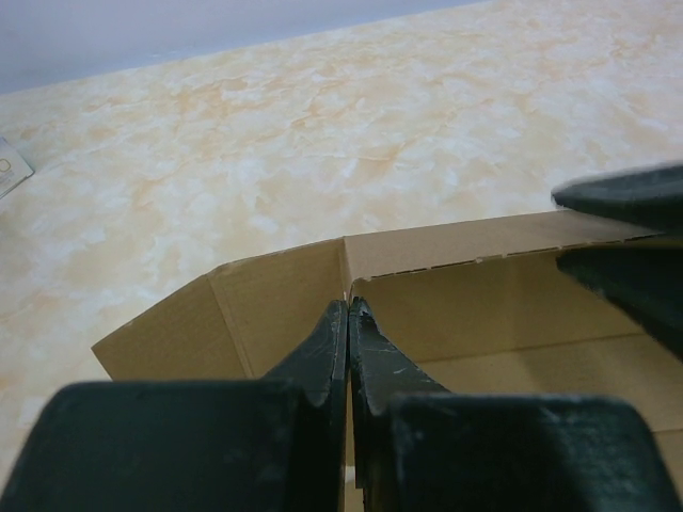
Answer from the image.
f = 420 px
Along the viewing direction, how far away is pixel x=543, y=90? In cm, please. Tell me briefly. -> Pixel x=543, y=90 is at a depth of 40.7 centimetres.
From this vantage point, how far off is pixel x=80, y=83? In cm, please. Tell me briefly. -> The picture puts pixel x=80, y=83 at a depth of 45.3 centimetres.
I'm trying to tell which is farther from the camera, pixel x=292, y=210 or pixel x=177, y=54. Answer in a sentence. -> In this photo, of pixel x=292, y=210 and pixel x=177, y=54, the more distant one is pixel x=177, y=54.
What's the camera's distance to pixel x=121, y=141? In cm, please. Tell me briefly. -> From the lens, pixel x=121, y=141 is about 38.5 centimetres away.
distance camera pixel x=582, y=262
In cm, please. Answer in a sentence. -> In this image, the depth of pixel x=582, y=262 is roughly 14.8 centimetres.
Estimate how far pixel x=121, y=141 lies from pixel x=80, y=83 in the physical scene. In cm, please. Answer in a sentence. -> Pixel x=121, y=141 lies at a distance from pixel x=80, y=83 of about 13.6 centimetres.
